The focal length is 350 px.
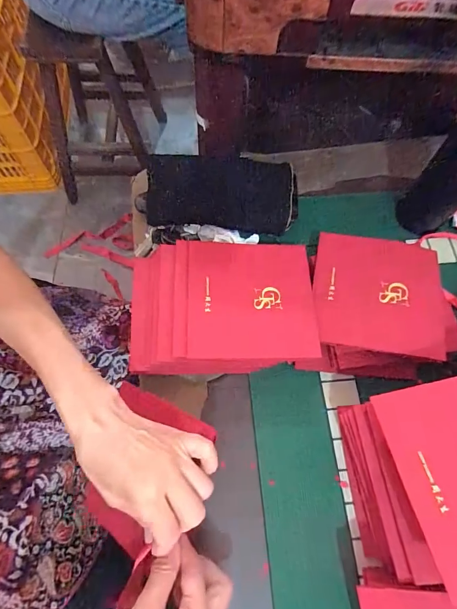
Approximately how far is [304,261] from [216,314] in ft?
0.41

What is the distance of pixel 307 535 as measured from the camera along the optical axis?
0.35 m

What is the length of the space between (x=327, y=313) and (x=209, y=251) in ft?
0.49

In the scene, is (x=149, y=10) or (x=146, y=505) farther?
(x=149, y=10)

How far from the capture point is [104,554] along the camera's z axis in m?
0.42

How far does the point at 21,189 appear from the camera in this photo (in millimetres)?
1025

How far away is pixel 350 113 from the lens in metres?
0.47

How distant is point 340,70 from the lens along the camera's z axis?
1.309 ft

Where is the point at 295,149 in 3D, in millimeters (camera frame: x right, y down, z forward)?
(102, -237, 532)

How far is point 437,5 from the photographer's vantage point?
13.33 inches

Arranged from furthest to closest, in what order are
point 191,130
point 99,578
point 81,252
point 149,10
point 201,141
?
point 191,130 > point 81,252 > point 149,10 > point 201,141 > point 99,578

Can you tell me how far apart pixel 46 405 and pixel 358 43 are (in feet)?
1.79

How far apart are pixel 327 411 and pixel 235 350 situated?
5.21 inches

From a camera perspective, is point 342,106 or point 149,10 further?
point 149,10

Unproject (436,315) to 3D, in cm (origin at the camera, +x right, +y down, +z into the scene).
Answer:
(22.4, 1.2, 37.9)

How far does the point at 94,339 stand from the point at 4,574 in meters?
0.28

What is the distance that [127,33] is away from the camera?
668 millimetres

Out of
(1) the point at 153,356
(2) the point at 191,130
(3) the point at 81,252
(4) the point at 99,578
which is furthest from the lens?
(2) the point at 191,130

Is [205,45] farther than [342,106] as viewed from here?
No

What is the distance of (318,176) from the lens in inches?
20.14

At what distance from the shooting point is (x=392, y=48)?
14.82 inches

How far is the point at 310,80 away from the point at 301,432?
1.340 feet

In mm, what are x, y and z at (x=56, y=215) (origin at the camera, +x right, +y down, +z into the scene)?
(-540, -280, 1079)
